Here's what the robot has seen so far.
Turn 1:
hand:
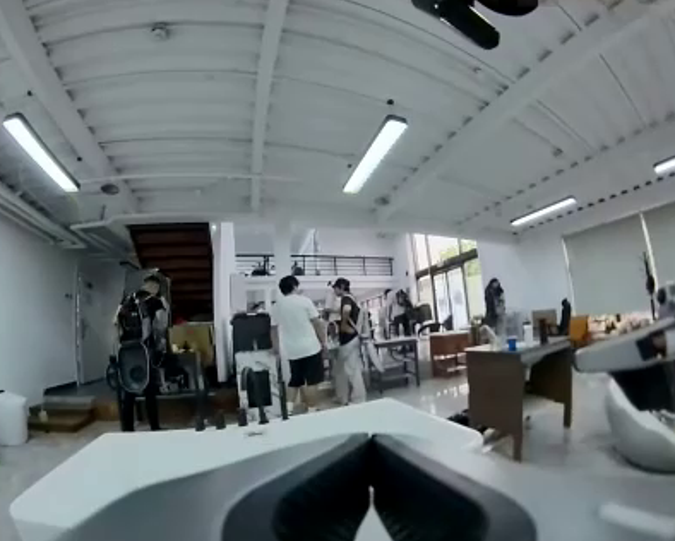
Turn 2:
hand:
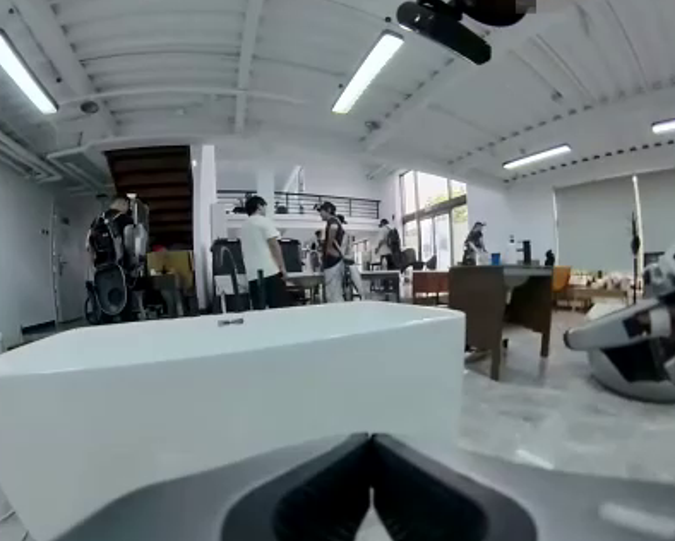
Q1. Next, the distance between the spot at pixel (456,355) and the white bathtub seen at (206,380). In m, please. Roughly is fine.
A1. roughly 0.7 metres

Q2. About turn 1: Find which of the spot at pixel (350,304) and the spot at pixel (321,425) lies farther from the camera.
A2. It would be the spot at pixel (350,304).

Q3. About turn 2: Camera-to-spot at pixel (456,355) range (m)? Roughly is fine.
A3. I'd estimate 0.7 metres.

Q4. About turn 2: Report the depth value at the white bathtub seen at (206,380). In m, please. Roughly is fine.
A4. Maybe 0.5 metres.

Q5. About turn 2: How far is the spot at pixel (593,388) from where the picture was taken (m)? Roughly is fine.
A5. Roughly 1.0 metres from the viewpoint.

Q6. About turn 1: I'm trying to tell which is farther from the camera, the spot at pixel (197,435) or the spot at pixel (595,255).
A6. It would be the spot at pixel (595,255).

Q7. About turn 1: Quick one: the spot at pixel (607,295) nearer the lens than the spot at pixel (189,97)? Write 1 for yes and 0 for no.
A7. 0

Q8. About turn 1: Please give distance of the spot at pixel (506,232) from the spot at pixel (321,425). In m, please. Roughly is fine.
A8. About 5.3 metres.

